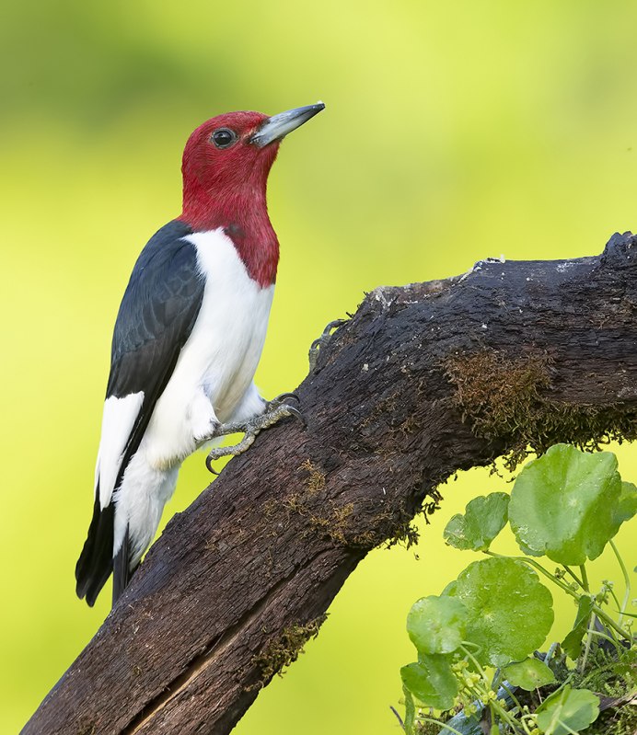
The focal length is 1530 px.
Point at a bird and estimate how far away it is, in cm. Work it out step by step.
Pixel: (190, 341)
Endpoints: (94, 602), (260, 113)
Size in pixels = √((260 − 94)² + (602 − 113)²) = 516 px
True size ≈ 19.5 cm
Depth = focal length × true size ÷ size in pixels = 1530 × 19.5 ÷ 516 = 57.8 cm
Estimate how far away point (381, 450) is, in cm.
46.7
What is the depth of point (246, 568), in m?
0.475
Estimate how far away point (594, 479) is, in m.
0.430
